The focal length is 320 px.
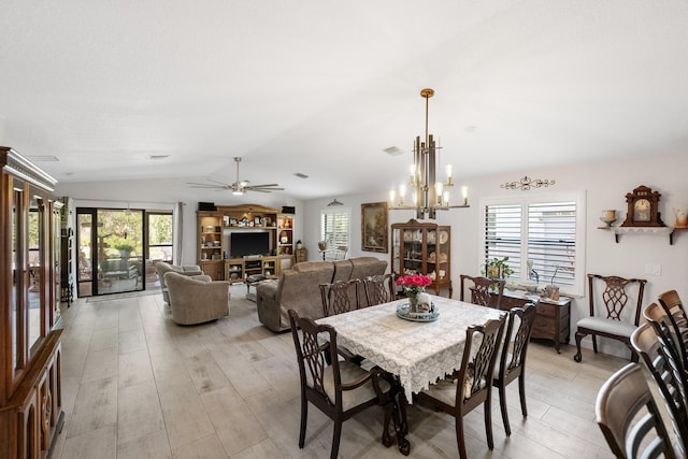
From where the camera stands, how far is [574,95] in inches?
96.7

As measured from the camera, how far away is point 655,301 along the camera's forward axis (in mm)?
3525

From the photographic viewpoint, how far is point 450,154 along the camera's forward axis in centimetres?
431

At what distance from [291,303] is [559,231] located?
12.4 ft

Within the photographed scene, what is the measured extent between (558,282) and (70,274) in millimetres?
8560

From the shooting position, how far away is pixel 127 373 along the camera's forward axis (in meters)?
3.38

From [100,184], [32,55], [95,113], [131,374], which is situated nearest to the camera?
[32,55]

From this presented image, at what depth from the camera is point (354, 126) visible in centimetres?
375

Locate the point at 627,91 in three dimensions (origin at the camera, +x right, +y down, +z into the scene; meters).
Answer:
(2.10, -1.02, 2.34)

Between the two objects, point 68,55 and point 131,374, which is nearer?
point 68,55

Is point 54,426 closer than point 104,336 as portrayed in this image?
Yes

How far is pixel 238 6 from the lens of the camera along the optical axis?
143 centimetres

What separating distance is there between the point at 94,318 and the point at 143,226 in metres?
2.67

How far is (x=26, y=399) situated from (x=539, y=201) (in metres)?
5.26

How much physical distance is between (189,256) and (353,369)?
6.90m

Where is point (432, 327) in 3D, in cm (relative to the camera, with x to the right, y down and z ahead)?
(73, 80, 258)

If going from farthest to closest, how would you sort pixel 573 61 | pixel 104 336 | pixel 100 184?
pixel 100 184 → pixel 104 336 → pixel 573 61

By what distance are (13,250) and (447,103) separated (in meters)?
3.18

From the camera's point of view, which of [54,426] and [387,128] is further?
[387,128]

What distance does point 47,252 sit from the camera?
226 centimetres

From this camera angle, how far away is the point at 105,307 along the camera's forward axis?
5.91 metres

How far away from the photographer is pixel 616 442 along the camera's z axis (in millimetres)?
840

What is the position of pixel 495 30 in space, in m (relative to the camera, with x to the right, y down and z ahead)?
(0.86, -1.13, 1.79)
